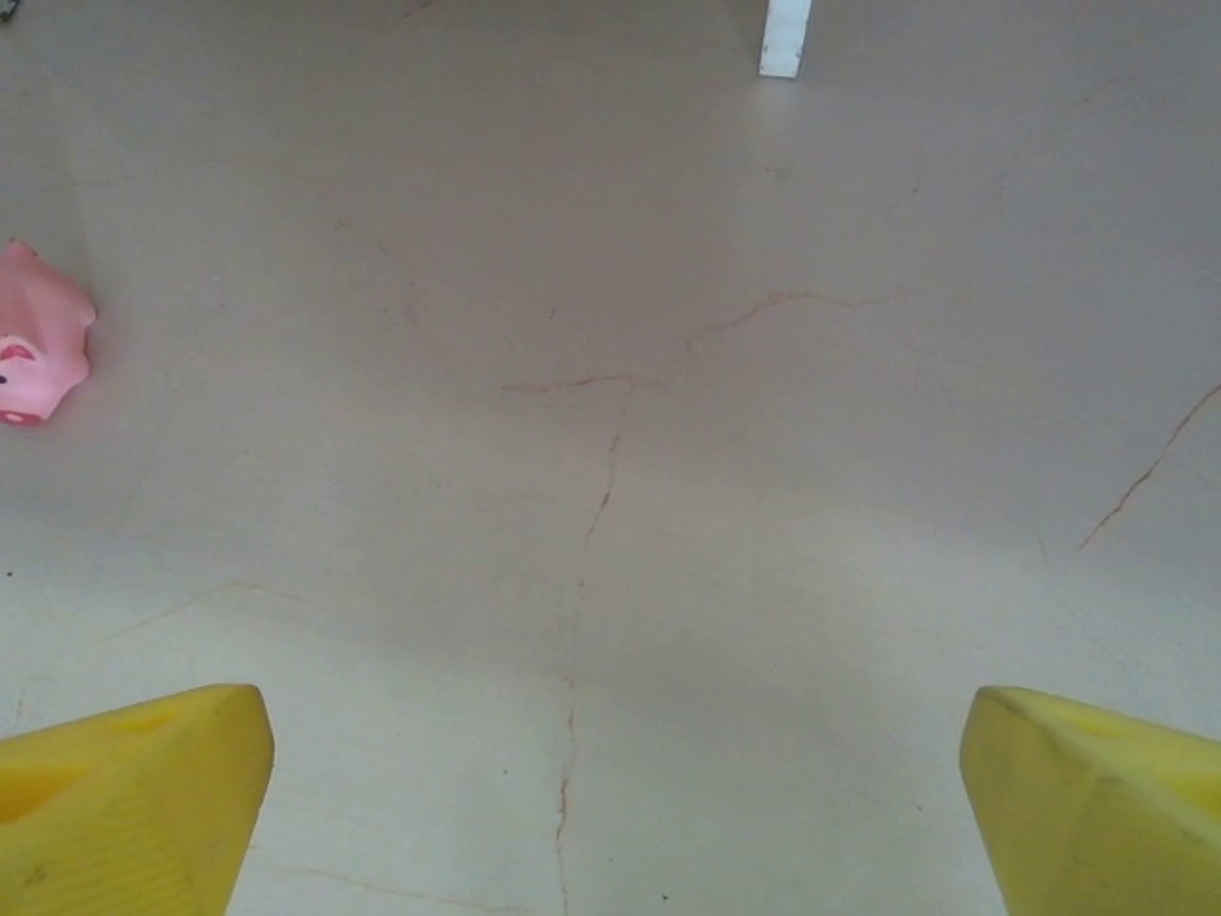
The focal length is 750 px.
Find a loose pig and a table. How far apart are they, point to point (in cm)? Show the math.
Loose pig: pixel (39, 344), depth ≈ 20.5 cm
Table: pixel (764, 478), depth ≈ 20.0 cm
Gap across the image ≈ 20.2 cm
Depth gap = 20.5 − 20.0 = 0.5 cm
Straight-line distance = √(gap across the image² + depth gap²) = √(20.2² + 0.5²) = 20.2 cm
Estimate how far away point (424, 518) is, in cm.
20.4
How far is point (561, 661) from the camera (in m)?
0.19
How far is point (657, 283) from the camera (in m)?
0.22
